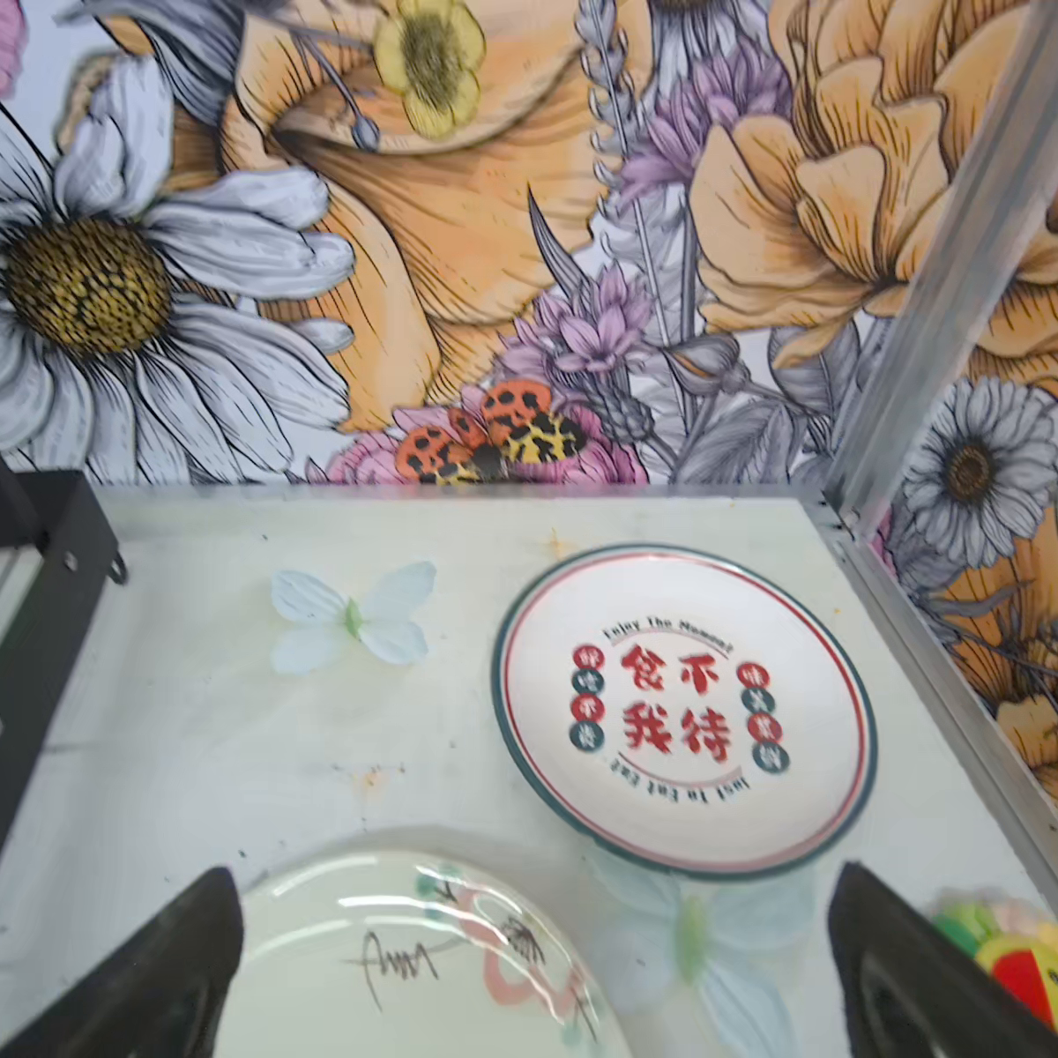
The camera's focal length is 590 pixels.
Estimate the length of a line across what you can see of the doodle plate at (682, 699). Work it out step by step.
Actual size ≈ 19.6 cm
Edge pixels: (493, 665), (875, 758)
Size in pixels = √((875 - 493)² + (758 - 665)²) = 393 px
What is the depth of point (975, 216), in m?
0.375
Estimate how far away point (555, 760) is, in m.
0.299
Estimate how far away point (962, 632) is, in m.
0.419
